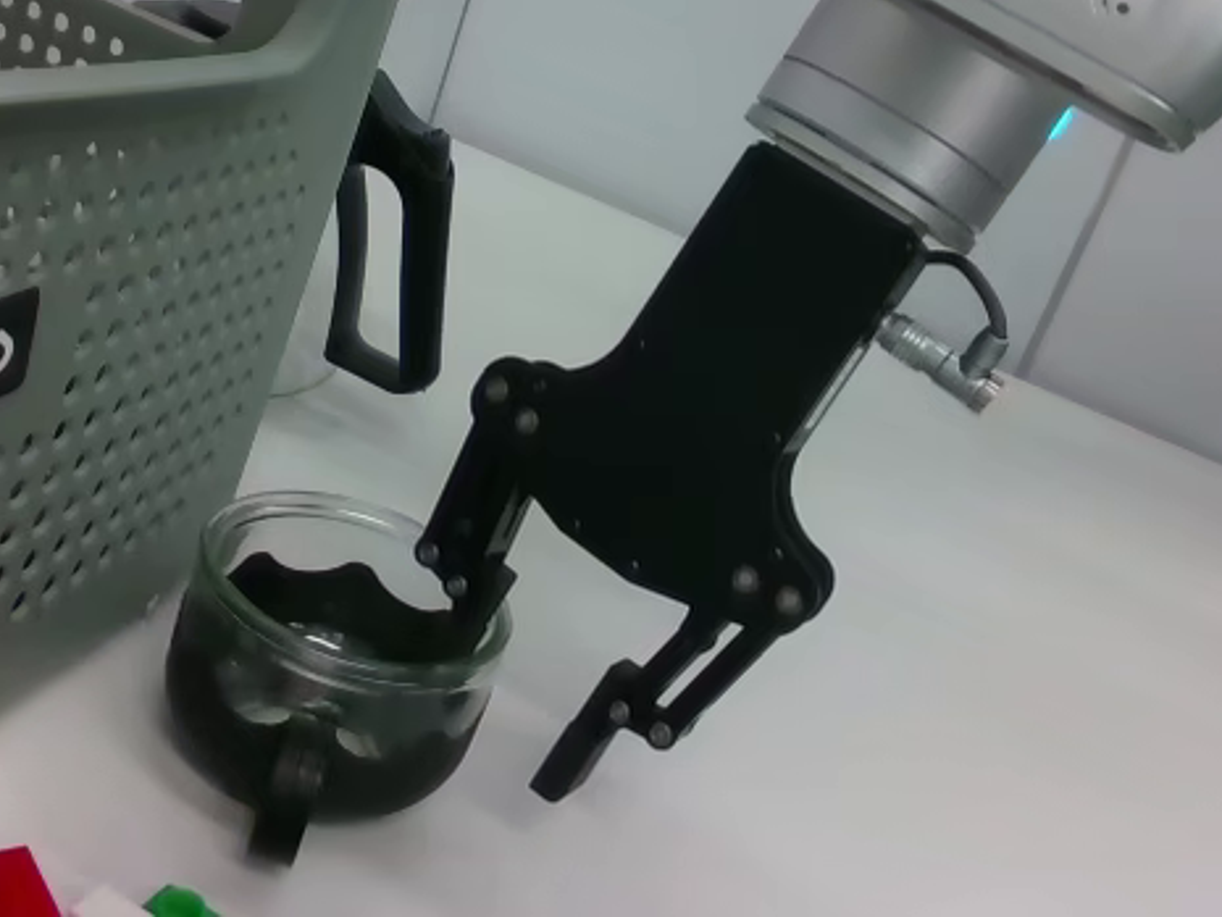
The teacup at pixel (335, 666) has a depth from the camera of 34.8 cm.
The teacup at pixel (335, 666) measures 7.2 cm across.
